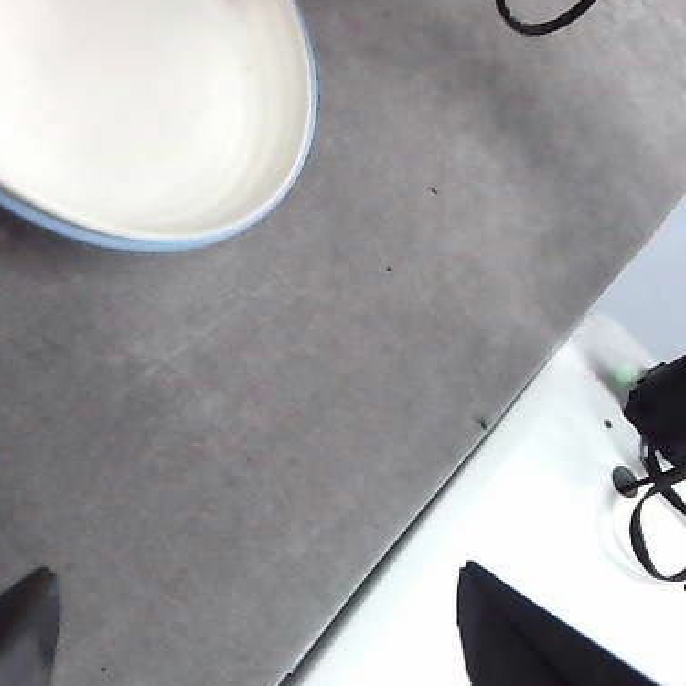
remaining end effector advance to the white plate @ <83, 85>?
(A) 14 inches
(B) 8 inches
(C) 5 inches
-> A
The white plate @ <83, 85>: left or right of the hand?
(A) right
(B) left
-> B
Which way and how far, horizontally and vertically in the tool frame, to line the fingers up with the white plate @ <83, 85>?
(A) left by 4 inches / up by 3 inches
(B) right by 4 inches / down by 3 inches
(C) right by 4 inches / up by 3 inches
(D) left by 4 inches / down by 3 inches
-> A
